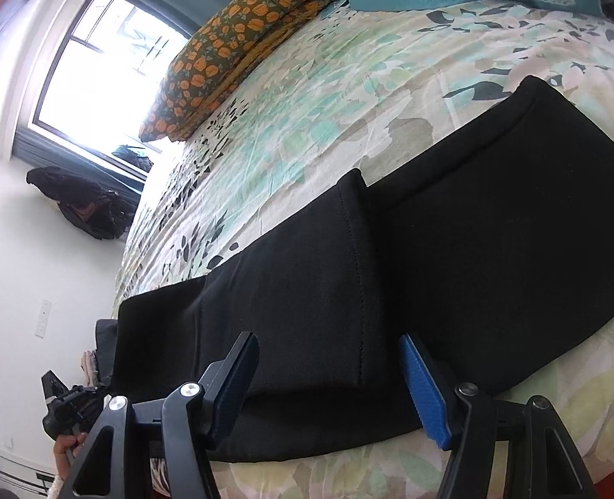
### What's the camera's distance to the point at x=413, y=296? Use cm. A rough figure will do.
It's roughly 12 centimetres from the lens.

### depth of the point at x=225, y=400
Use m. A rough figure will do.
About 0.08 metres from the camera.

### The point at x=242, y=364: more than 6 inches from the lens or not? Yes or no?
no

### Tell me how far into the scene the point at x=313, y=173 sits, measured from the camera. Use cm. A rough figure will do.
It's roughly 24 centimetres from the lens.

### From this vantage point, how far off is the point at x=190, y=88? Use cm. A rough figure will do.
80 centimetres.

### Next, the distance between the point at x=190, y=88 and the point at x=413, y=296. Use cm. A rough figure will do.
Around 105 centimetres.

